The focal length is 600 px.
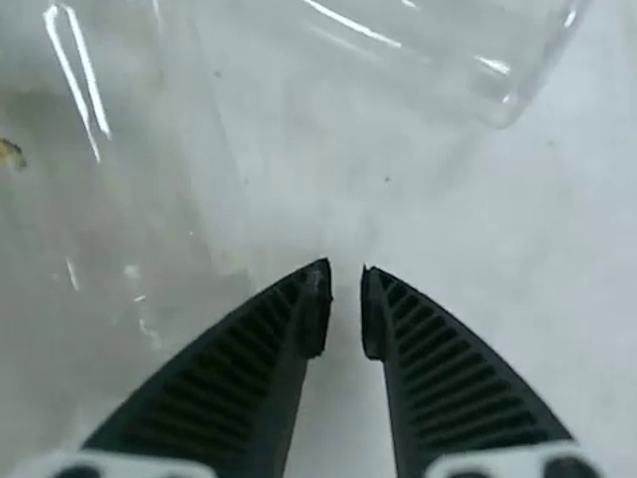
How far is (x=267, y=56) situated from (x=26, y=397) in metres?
0.100

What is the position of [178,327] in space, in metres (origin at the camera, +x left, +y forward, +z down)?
(0.033, 0.150, 0.021)

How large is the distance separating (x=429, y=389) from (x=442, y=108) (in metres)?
0.073

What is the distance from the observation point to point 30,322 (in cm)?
15.3

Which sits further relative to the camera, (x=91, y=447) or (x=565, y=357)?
(x=565, y=357)

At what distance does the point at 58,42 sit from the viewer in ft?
0.488

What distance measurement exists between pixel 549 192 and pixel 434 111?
3.4cm

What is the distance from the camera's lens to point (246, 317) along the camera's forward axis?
0.115 m

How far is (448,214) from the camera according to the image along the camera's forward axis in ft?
0.466

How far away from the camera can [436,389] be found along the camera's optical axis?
98mm

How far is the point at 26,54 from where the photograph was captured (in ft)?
0.490

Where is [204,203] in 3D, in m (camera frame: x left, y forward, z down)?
(0.027, 0.149, -0.009)

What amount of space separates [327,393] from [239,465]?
2.20 inches

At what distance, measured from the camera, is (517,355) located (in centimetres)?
13.8

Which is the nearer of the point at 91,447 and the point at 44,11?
the point at 91,447

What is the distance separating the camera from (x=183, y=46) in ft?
0.487

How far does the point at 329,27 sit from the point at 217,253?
62mm

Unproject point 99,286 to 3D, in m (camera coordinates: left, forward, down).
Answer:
(0.053, 0.152, 0.011)

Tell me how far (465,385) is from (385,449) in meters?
0.049

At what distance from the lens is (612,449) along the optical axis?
5.32 inches
